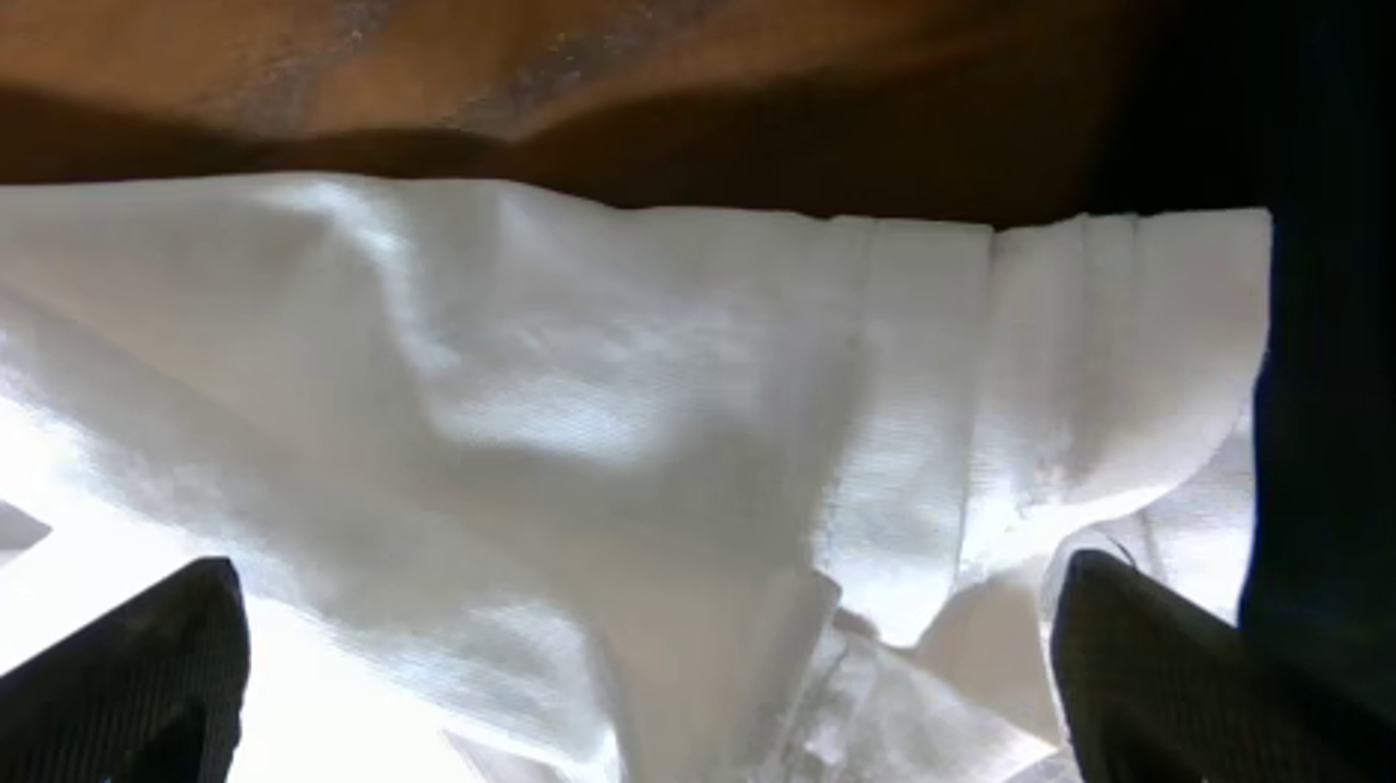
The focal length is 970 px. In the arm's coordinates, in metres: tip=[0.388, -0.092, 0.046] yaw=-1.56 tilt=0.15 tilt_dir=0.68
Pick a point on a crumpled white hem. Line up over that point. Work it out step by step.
Crumpled white hem: pixel (590, 434)
Spot straight below the gripper: (671, 446)
Gap right in the picture ≈ -0.012 m
Gap up in the picture ≈ 0.001 m
Picture right, in the arm's axes = (cos(yaw), sin(yaw)) = (cos(-1.56), sin(-1.56)) = (0.011, -1.000)
Picture up, in the arm's axes = (-sin(yaw), cos(yaw)) = (1.000, 0.011)
Move = gap right * picture right + gap up * picture up = -0.012 * (0.011, -1.000) + 0.001 * (1.000, 0.011) = (0.001, 0.012) m
Goal = tip + move = (0.388, -0.092) + (0.001, 0.012) = (0.389, -0.080) m
Distance to move = sqrt(0.001^2 + 0.012^2) = 0.012 m
Already lined up (within 0.02 m)? 0.012 < 0.02, so yes
